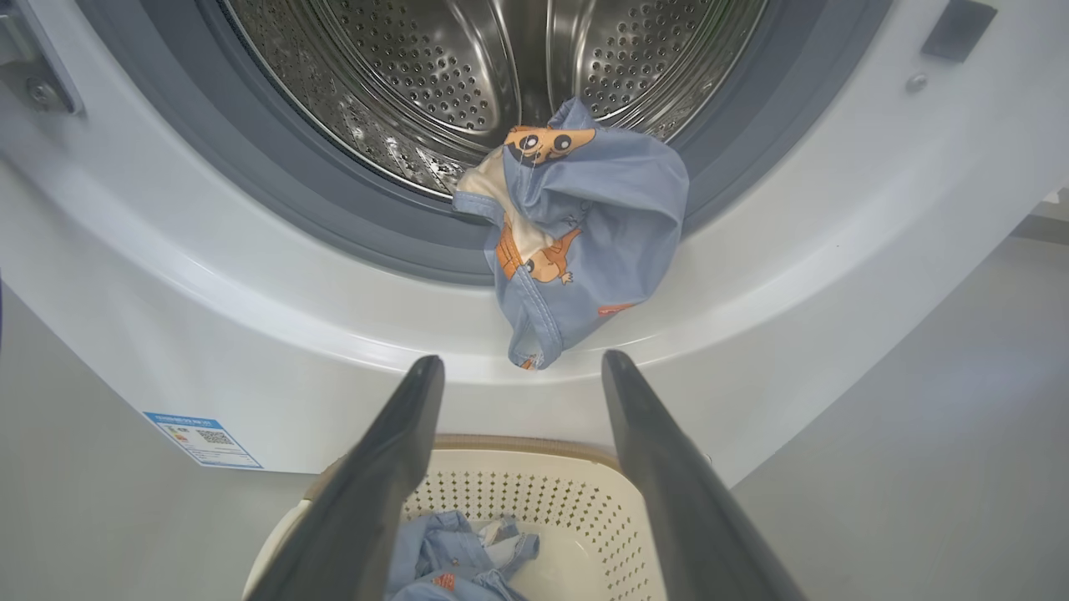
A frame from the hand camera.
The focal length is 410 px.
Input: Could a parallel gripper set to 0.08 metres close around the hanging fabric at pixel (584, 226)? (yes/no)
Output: no
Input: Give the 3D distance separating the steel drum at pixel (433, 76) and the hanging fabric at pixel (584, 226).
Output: 39.6 centimetres
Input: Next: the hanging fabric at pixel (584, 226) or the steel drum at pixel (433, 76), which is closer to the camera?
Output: the hanging fabric
